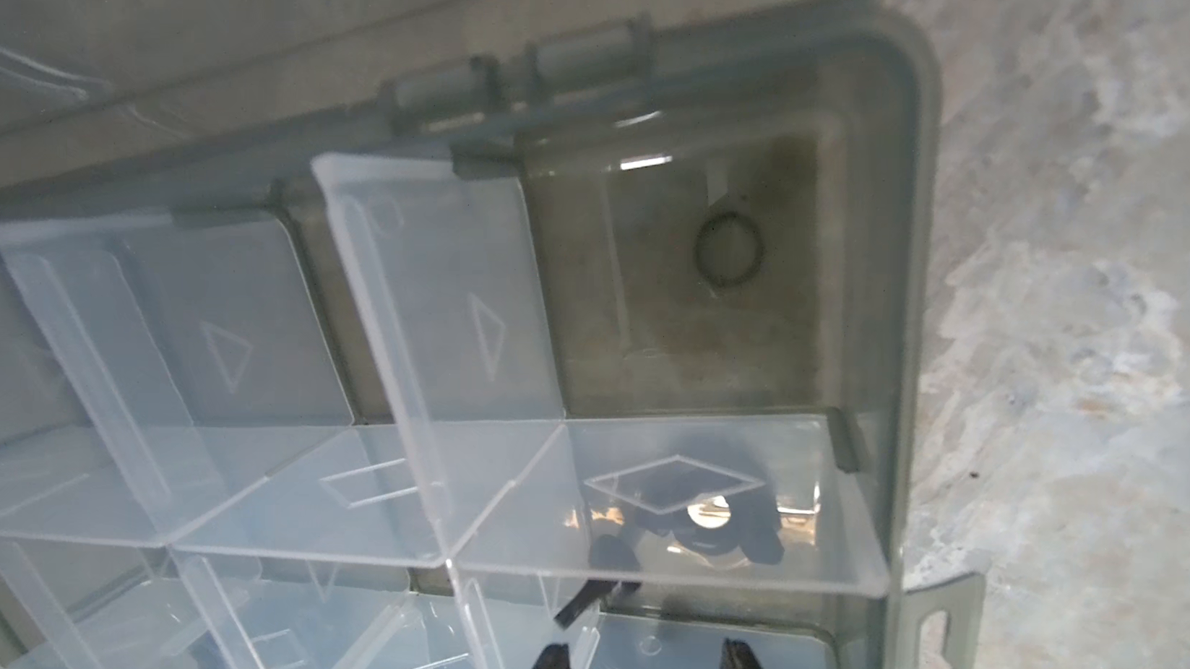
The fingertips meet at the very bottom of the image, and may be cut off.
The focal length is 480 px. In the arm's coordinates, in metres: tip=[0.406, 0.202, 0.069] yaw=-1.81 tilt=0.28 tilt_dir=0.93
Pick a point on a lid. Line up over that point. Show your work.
Lid: at (208, 30)
Going straight down, the gripper lands at: (701, 497)
Gap right in the picture ≈ -0.142 m
Gap up in the picture ≈ 0.119 m
Picture right, in the arm's axes = (cos(yaw), sin(yaw)) = (cos(-1.81), sin(-1.81)) = (-0.237, -0.972)
Picture up, in the arm's axes = (-sin(yaw), cos(yaw)) = (0.972, -0.237)
Move = gap right × picture right + gap up × picture up = -0.142 × (-0.237, -0.972) + 0.119 × (0.972, -0.237) = (0.149, 0.110) m
Goal = tip + move = (0.406, 0.202) + (0.149, 0.110) = (0.555, 0.312) m
Distance to move = √(0.149² + 0.110²) = 0.185 m
Lined up before the move (within 0.02 m)? 0.185 ≥ 0.02, so no
